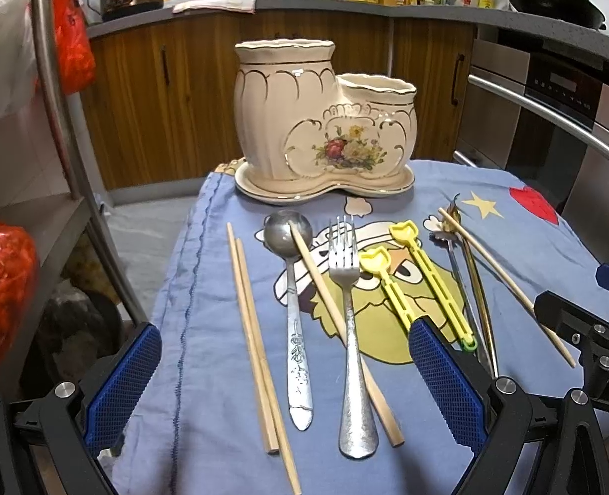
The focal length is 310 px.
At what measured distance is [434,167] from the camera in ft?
1.226

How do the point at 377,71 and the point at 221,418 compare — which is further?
the point at 377,71

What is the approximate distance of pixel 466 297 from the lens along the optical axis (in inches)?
8.18

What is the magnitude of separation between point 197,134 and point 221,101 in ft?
0.522

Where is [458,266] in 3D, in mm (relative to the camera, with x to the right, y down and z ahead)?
(132, 17, 239)

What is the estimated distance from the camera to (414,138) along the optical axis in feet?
0.875

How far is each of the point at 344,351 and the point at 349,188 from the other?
17.1 centimetres

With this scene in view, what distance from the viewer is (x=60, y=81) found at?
283 mm

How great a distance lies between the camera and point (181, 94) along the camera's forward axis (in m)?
0.947

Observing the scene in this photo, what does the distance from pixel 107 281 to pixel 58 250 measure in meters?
0.472

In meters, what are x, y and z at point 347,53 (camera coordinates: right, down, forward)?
(0.170, -0.717, 0.971)

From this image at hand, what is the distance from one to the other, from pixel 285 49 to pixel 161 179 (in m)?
1.136

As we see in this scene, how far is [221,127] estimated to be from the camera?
1.072m

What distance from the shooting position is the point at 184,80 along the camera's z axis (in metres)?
0.917

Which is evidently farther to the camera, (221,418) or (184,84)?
(184,84)

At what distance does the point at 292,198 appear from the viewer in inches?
10.52

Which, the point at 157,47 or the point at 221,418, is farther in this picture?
the point at 157,47

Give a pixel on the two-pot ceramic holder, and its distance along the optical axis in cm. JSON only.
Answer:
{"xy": [325, 123], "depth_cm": 23.5}
